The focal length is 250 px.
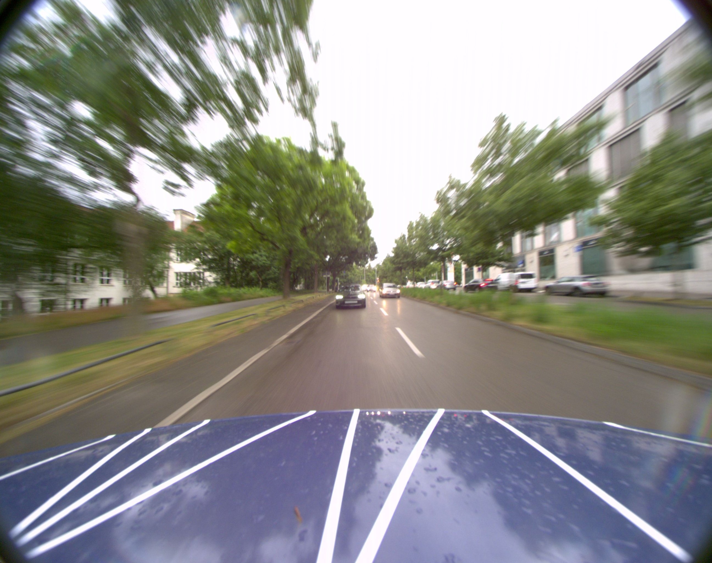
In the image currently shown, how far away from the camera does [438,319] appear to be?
10.4 metres

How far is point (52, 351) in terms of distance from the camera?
19.7 ft

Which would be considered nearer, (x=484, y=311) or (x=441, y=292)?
(x=484, y=311)

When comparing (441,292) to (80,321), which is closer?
(80,321)

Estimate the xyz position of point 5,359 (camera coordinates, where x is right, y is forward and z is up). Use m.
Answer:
(-7.55, 5.36, -1.60)

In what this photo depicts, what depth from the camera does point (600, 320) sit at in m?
6.11

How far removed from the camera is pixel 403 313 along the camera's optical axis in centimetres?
1218

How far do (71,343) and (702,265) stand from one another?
30.7 metres

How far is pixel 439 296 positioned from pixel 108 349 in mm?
16133

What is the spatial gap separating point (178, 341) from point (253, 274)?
22.6m

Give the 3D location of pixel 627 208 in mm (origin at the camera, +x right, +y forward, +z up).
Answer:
(13561, 12569, 3781)

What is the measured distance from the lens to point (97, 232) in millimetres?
9218

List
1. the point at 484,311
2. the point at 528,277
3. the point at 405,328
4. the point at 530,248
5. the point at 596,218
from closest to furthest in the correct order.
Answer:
the point at 405,328
the point at 484,311
the point at 596,218
the point at 528,277
the point at 530,248

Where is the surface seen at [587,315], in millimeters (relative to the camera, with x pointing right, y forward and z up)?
(6759, 7354, -909)

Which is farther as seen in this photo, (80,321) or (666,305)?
(666,305)

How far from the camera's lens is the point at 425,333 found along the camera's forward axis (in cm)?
781

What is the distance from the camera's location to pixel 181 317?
11.2 m

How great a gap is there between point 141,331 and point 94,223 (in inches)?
232

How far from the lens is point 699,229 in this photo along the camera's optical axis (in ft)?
38.0

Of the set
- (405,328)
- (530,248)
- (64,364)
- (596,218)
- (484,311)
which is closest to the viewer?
(64,364)

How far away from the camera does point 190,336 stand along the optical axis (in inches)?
267

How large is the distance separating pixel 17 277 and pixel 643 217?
25181 mm

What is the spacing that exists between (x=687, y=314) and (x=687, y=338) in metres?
8.04
